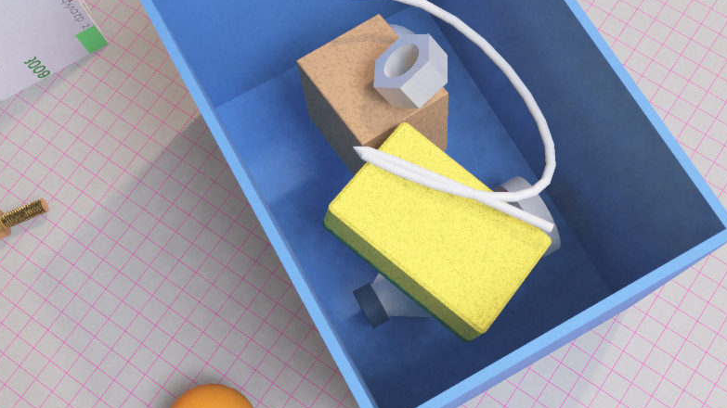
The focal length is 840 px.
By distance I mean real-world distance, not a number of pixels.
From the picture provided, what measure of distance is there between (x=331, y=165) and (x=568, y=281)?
0.20 m

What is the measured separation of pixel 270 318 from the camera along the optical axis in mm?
623

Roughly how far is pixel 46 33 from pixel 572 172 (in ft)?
1.33

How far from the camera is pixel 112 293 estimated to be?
0.64 meters

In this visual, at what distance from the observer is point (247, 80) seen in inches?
25.87

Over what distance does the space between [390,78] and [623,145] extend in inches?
5.39

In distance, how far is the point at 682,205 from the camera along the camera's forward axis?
43.1cm

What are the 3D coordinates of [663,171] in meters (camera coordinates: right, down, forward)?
(0.156, -0.017, 0.432)

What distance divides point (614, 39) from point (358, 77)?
0.26m

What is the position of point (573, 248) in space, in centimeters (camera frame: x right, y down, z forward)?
(15.6, 3.4, 62.2)

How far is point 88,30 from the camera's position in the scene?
0.67 metres

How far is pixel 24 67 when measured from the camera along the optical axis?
664 millimetres

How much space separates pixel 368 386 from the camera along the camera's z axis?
602 millimetres

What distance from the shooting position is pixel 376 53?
20.83 inches

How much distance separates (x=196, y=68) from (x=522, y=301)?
291mm

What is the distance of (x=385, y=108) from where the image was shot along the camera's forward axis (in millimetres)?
510

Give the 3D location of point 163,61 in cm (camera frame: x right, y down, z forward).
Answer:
(-16.3, -11.6, 68.8)

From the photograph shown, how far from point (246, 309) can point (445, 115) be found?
215 mm
